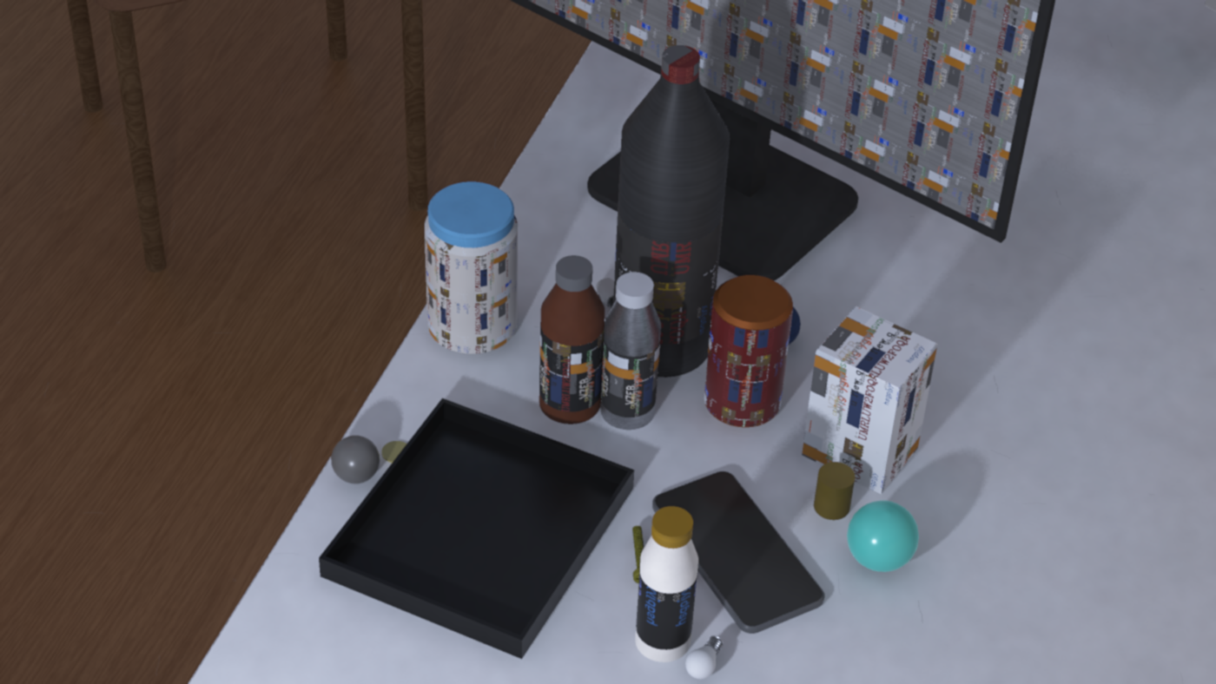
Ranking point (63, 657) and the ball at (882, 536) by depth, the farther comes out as point (63, 657).
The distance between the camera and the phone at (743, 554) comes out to 177 cm.
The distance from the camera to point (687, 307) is 187 cm.
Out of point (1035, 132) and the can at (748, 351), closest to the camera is the can at (748, 351).
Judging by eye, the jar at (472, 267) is 186 cm from the camera.
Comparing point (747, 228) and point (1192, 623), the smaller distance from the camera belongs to point (1192, 623).
